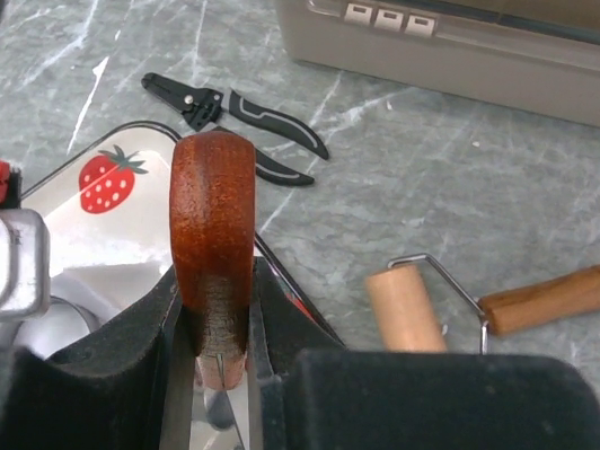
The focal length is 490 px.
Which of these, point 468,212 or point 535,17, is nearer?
point 535,17

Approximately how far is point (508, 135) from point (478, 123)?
2.5cm

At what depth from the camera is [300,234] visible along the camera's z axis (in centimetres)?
39.6

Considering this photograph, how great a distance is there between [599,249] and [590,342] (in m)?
0.070

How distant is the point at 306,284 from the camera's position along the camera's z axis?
38.6 cm

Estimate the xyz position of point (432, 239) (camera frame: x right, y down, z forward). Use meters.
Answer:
(0.102, 0.011, 0.398)

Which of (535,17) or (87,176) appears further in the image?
(87,176)

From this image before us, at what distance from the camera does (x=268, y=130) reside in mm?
414

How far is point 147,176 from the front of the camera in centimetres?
40.2

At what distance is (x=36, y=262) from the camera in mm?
173

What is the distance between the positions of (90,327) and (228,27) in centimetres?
28.8

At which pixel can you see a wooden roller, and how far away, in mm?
[405, 305], 348 mm

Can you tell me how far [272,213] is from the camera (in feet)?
1.309

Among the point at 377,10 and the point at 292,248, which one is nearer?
the point at 377,10

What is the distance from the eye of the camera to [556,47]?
314 mm

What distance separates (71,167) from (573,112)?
41.0cm

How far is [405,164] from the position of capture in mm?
412

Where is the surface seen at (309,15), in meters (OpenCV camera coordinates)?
(0.006, -0.149, 0.344)
